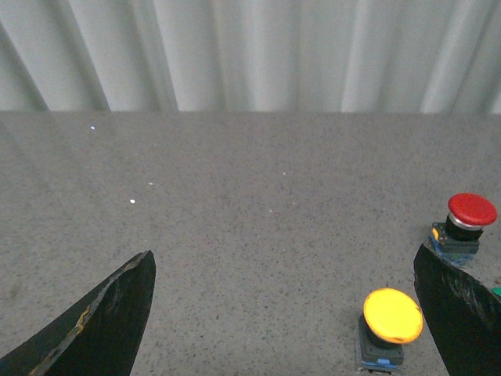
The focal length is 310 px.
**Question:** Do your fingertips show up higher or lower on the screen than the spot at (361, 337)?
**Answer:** higher

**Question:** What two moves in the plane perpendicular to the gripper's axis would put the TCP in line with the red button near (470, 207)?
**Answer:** right by 19.0 cm, down by 8.1 cm

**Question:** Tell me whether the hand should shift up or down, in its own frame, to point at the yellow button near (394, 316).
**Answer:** down

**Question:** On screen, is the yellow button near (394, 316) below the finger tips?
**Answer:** yes

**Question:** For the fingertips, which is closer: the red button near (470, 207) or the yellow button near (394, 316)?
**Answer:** the yellow button

